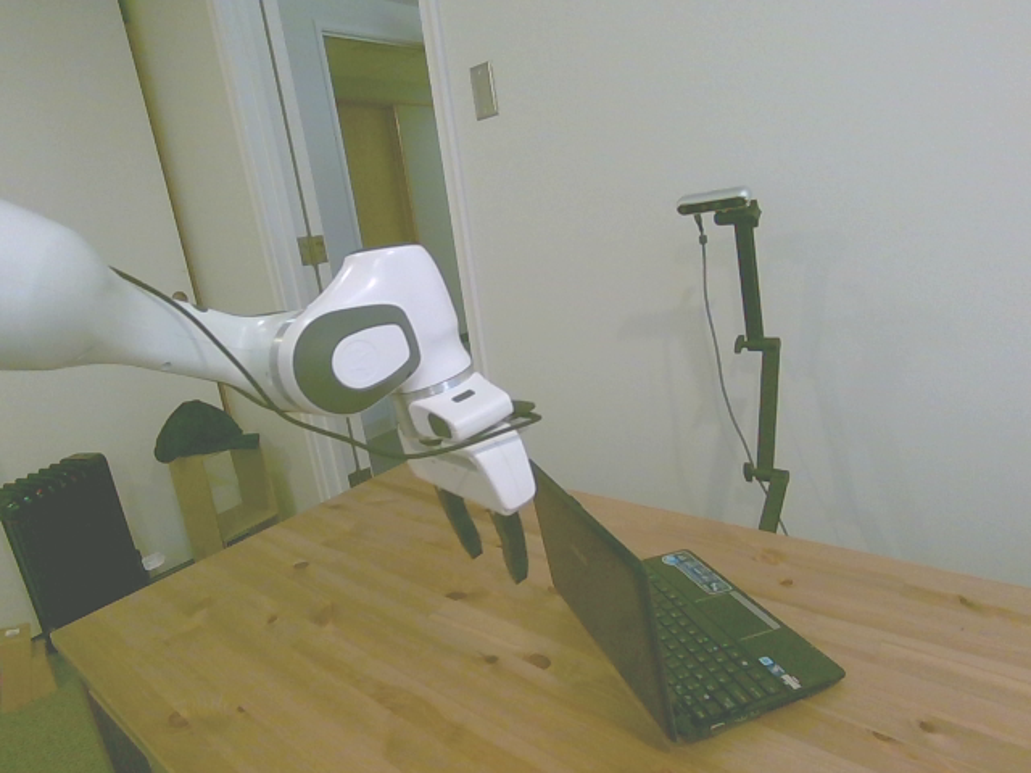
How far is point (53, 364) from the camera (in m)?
0.410
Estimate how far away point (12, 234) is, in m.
0.369
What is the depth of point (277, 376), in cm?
52.5
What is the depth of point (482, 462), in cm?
55.2
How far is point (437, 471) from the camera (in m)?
0.656
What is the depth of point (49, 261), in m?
0.380
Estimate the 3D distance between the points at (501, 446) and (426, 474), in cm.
15.6
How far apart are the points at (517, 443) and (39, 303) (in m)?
0.358
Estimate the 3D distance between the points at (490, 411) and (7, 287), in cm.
34.3
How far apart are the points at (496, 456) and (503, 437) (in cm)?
1.9
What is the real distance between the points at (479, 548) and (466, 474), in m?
0.151
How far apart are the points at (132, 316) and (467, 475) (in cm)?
30.8
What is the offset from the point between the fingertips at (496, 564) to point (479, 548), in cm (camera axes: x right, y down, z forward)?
-2.1, -0.9, 3.4
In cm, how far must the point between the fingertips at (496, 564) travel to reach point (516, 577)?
4.8
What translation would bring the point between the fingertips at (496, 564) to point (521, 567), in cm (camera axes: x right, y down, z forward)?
2.6, -0.9, -4.3
